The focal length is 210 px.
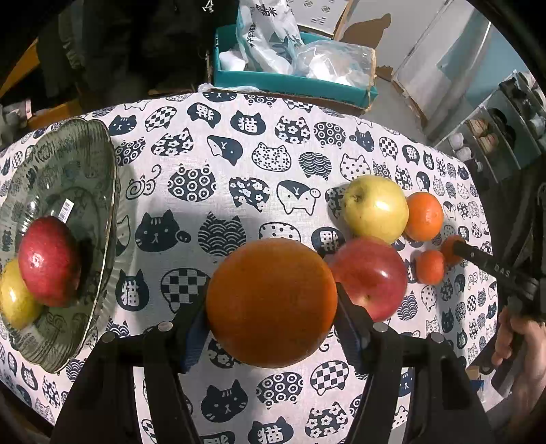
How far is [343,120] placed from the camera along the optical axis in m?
0.232

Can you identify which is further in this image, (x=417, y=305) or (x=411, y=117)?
(x=411, y=117)

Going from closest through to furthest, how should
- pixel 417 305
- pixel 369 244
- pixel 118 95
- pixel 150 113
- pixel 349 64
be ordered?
pixel 369 244 → pixel 150 113 → pixel 417 305 → pixel 349 64 → pixel 118 95

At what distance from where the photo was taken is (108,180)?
151mm

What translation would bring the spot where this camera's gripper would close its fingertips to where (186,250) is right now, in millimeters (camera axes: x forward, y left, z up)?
(18, 64, 20)

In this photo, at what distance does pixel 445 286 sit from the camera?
225mm

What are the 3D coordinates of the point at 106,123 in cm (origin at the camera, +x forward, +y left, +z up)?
(16.6, 19.6, 12.7)

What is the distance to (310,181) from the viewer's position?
0.213 meters

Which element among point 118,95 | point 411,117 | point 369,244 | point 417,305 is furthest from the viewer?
point 411,117

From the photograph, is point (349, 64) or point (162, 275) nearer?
point (162, 275)

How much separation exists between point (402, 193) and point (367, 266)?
92 mm

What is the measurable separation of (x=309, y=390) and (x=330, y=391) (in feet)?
0.073

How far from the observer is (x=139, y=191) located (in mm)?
153

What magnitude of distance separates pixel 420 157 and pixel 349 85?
0.227m

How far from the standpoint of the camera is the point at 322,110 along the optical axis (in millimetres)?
228

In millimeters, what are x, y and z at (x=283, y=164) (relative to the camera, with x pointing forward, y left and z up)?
(208, -12, 68)

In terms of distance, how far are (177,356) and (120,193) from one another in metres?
0.160

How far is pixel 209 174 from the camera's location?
0.552 feet

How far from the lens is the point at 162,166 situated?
0.160 m

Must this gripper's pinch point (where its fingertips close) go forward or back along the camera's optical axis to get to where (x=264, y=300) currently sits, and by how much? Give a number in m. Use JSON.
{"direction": "back", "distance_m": 0.054}

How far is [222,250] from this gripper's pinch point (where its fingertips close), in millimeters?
52

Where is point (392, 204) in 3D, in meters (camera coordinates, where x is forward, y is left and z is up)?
(0.162, -0.106, 0.023)

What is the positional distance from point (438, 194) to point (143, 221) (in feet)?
1.376

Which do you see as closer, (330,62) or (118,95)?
(330,62)

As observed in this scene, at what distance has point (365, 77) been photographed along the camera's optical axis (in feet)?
1.062

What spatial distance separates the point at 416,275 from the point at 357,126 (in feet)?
0.695

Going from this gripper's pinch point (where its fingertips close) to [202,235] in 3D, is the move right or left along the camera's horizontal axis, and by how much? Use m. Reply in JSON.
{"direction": "left", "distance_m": 0.053}
